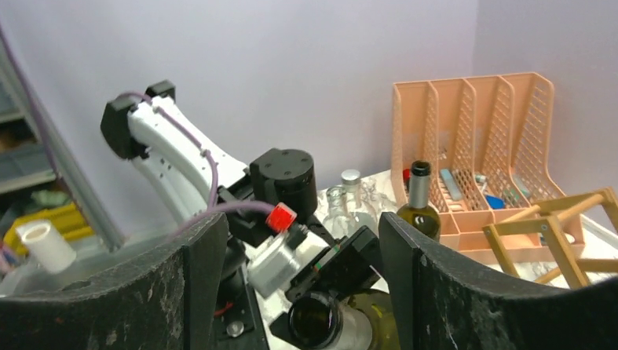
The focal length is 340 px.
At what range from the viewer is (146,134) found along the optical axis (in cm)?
46.5

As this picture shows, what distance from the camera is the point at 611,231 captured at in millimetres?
694

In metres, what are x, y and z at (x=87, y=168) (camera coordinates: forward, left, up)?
(0.763, 0.492, 0.015)

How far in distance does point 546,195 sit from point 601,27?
34.5 centimetres

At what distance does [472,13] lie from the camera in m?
0.88

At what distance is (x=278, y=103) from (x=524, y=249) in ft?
2.02

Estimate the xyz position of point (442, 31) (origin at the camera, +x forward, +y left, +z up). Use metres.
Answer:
(0.875, -0.348, 0.373)

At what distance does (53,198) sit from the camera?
173.8 cm

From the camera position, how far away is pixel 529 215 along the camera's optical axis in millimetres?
557

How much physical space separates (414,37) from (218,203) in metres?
0.70

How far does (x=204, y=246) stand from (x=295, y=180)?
0.22 meters

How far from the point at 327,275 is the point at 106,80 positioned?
0.64m

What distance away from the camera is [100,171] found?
776mm

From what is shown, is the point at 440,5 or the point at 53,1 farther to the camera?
the point at 440,5

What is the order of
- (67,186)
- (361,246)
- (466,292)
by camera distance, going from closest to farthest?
(466,292)
(361,246)
(67,186)

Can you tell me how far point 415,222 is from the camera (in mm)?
507

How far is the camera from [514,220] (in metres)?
0.50

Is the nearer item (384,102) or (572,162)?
(572,162)

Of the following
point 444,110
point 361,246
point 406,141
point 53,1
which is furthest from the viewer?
point 406,141

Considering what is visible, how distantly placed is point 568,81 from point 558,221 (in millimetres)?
440

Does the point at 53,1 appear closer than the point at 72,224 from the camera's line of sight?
Yes

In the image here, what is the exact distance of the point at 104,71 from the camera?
68.5 cm

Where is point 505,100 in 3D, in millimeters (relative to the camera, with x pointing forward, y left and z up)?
(760, -447, 169)
